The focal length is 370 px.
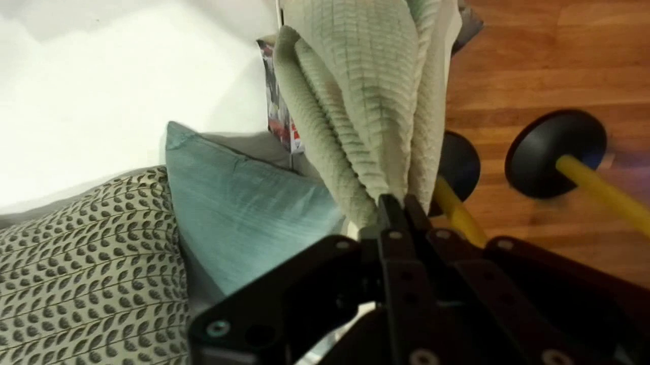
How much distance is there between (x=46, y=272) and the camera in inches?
22.93

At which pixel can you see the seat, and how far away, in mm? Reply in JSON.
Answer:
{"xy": [204, 281], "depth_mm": 659}

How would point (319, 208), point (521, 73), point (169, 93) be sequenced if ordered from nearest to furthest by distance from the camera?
point (319, 208) < point (169, 93) < point (521, 73)

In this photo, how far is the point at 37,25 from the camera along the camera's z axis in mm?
566

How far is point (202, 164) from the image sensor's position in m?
0.629

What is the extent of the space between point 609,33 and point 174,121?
1267mm

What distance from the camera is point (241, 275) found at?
1.973 feet

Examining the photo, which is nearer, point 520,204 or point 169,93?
point 169,93

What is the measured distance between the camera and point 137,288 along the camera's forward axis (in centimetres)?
57.2

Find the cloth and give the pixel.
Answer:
(365, 86)

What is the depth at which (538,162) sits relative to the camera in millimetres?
1317

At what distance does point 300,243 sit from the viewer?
0.544 meters

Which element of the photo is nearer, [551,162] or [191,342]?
[191,342]

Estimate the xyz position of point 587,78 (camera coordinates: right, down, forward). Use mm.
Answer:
(831, -337, 1194)

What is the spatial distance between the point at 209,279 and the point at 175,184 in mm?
176

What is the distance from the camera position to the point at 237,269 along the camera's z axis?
604 millimetres

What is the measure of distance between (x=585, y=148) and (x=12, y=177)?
160.0 cm

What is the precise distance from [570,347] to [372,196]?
98 millimetres

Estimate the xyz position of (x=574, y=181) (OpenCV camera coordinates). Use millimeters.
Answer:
(821, -9, 1240)
